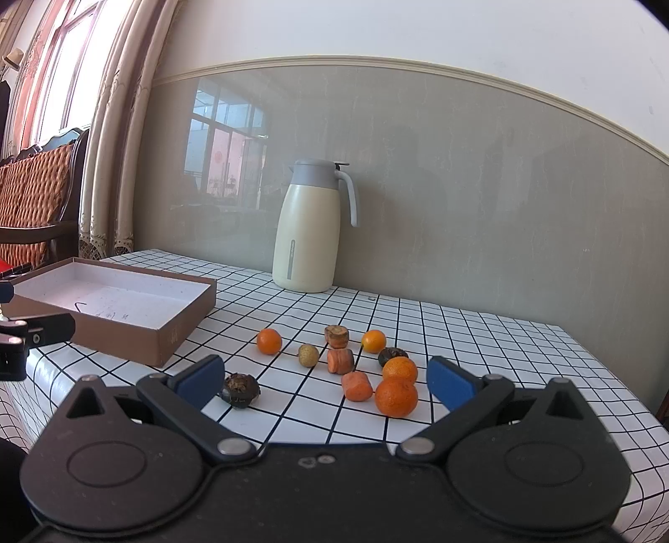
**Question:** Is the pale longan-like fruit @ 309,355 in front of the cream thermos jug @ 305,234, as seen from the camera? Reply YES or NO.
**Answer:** YES

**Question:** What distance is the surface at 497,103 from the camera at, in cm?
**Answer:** Approximately 57.2 centimetres

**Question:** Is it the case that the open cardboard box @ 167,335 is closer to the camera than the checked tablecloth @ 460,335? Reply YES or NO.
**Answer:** YES

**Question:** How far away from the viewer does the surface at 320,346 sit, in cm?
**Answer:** Approximately 42.7 centimetres

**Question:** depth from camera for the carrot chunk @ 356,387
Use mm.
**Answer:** Approximately 302 millimetres

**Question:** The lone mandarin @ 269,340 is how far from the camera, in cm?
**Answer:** Approximately 37.6 centimetres

